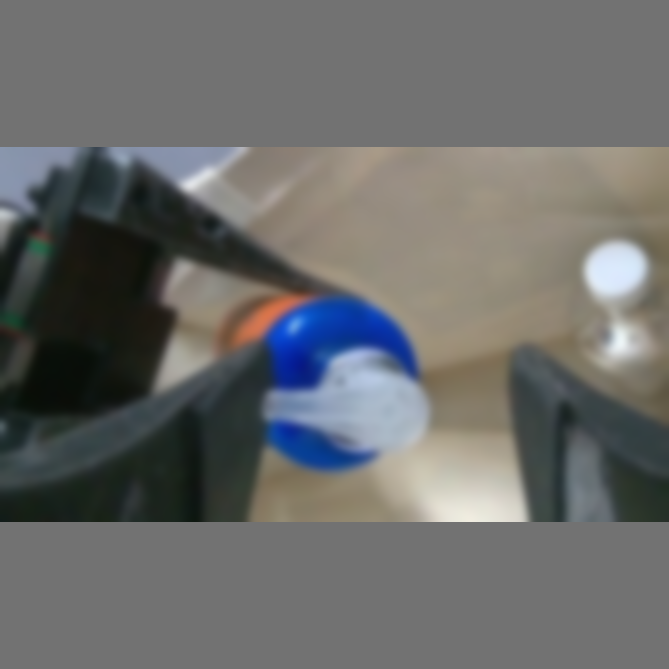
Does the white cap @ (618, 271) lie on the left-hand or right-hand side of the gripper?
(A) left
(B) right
B
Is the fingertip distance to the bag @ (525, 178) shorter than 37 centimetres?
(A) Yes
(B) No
A
